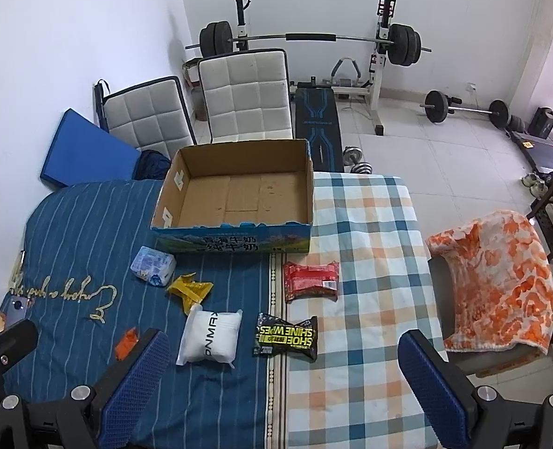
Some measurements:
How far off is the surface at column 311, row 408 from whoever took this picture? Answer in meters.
0.437 m
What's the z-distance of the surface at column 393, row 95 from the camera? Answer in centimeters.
231.0 cm
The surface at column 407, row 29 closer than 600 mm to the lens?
Nope
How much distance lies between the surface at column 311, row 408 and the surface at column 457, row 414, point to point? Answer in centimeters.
46.5 cm
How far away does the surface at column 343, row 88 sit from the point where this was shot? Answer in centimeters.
217.4 cm
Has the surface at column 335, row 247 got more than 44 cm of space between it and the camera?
Yep
